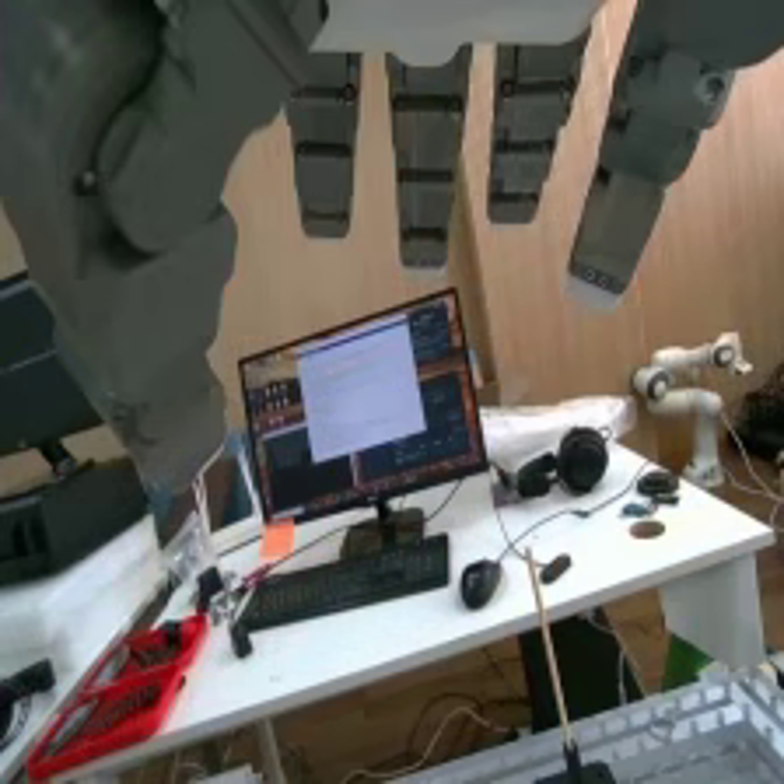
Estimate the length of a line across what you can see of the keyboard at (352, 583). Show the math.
Actual size ~ 41.7 cm
Opposite edges: (246, 611), (446, 559)
Size in pixels = sqrt((446 - 246)**2 + (611 - 559)**2) = 207 px
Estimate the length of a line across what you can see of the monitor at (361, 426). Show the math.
Actual size ~ 53.2 cm
Opposite edges: (252, 447), (475, 406)
Size in pixels = sqrt((475 - 252)**2 + (447 - 406)**2) = 227 px
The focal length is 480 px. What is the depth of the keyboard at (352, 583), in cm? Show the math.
Depth = focal length * actual size / size in pixels = 480 * 41.7 / 207 = 96.7 cm
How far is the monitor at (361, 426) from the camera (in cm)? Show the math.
Depth = focal length * actual size / size in pixels = 480 * 53.2 / 227 = 112.5 cm
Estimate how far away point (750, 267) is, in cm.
267.3
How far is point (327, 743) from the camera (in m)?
1.73
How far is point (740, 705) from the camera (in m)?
0.44
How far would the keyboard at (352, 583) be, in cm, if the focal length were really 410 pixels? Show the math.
Depth = focal length * actual size / size in pixels = 410 * 41.7 / 207 = 82.6 cm
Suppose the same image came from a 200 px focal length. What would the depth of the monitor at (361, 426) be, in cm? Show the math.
Depth = focal length * actual size / size in pixels = 200 * 53.2 / 227 = 46.9 cm
